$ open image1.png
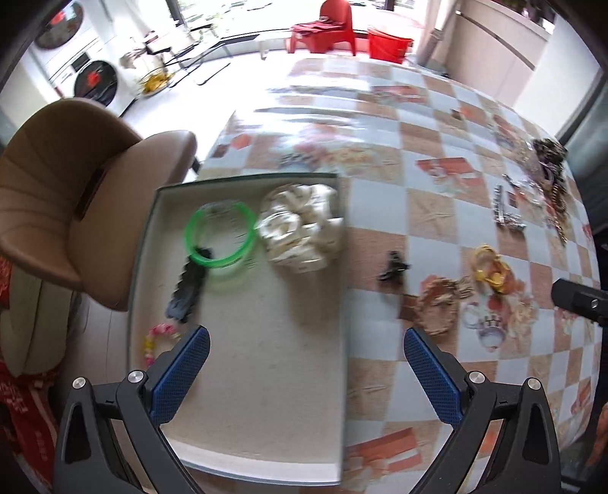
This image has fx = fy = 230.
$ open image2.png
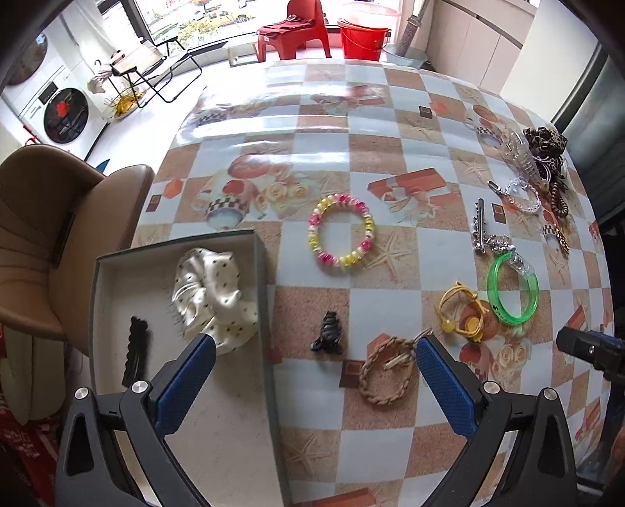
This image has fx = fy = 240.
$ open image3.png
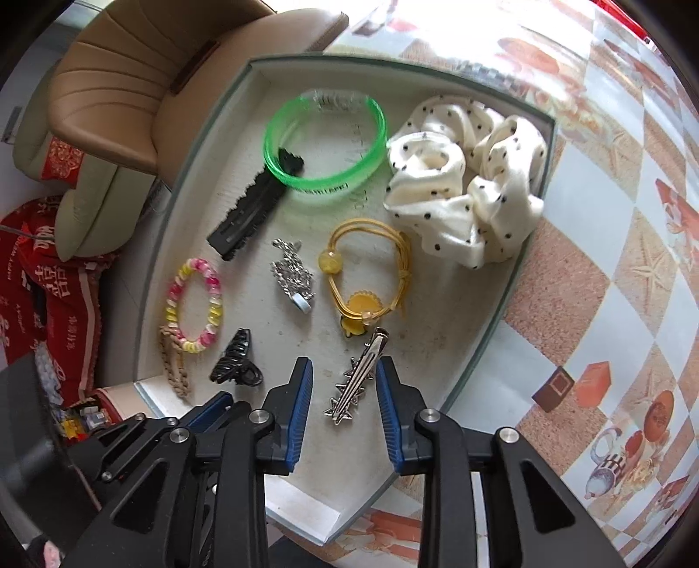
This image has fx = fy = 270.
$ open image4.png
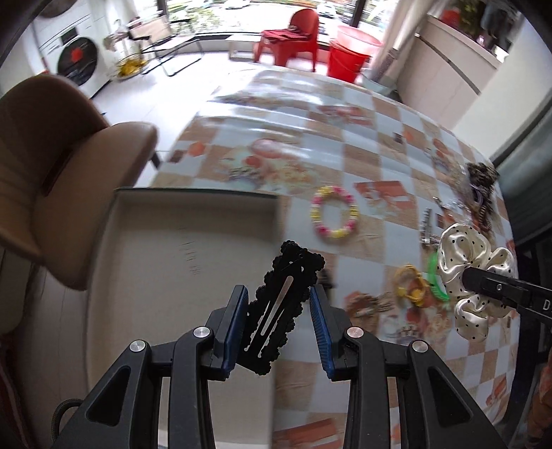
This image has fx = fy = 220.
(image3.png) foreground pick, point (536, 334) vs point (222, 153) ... point (536, 334)
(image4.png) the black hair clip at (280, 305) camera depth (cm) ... 12
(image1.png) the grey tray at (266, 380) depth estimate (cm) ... 19
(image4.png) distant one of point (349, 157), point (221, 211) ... point (349, 157)
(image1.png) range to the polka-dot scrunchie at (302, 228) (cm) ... 20
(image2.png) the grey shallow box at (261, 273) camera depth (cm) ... 20
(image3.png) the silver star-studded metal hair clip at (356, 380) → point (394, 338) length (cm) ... 3
